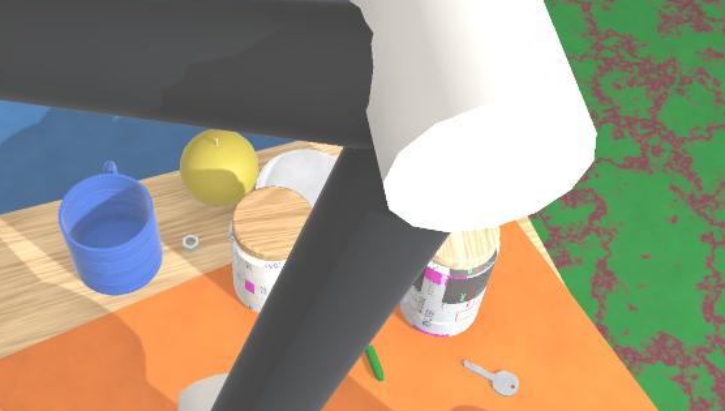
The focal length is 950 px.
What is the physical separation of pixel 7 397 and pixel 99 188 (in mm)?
222

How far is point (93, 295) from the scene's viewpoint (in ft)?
3.098

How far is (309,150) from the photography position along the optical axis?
1.024 meters

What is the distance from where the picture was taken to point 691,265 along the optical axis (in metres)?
2.021

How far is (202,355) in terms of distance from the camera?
36.01 inches

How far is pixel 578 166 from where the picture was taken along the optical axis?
0.395 meters

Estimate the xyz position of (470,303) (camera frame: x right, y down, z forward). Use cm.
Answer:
(10.0, 9.2, 89.3)

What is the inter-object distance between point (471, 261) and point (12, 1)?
0.468 meters

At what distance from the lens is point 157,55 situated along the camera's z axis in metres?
0.441

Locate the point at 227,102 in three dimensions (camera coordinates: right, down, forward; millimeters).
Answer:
(-62, -47, 433)

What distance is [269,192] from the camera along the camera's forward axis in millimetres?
887

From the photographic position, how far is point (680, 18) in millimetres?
2440

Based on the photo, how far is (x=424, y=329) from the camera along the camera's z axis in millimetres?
933

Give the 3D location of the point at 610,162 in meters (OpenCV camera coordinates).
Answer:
(0.554, -0.096, 2.164)
